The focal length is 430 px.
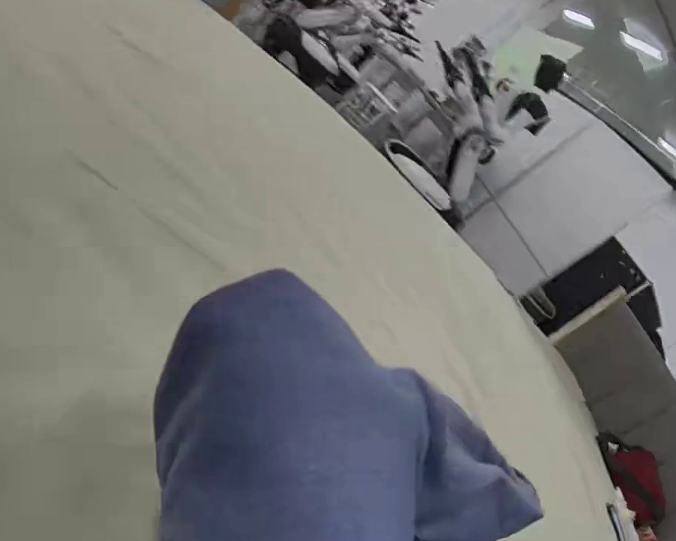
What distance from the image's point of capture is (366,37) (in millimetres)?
4553

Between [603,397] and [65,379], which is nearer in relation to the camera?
[65,379]

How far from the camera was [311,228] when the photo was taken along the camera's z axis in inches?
15.69

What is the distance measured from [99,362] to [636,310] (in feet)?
17.240

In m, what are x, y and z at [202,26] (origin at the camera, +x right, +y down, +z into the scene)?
(-0.219, -0.429, 0.657)

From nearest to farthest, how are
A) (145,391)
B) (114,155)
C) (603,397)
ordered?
(145,391)
(114,155)
(603,397)

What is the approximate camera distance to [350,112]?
3600 mm

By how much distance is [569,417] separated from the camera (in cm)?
95.5

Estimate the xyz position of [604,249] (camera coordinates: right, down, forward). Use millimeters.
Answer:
(3058, -344, 4447)

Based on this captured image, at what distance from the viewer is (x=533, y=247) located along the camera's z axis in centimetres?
324.1

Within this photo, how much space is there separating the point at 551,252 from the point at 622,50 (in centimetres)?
681.2

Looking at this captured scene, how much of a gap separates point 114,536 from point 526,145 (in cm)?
425.5

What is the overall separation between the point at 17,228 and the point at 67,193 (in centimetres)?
4.2

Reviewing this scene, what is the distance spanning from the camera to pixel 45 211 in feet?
0.573

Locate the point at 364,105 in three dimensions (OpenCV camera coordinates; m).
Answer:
(0.232, -1.386, 3.510)

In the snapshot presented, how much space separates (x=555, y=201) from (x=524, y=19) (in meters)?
3.627

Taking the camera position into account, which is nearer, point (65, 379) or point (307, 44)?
point (65, 379)

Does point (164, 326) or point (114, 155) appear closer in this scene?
point (164, 326)

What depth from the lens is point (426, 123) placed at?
4784 mm

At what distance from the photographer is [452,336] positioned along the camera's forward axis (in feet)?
1.723

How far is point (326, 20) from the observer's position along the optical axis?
3363mm

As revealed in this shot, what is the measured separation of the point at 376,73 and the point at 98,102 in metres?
4.514

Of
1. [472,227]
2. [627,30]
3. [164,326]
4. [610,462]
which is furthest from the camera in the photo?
[627,30]
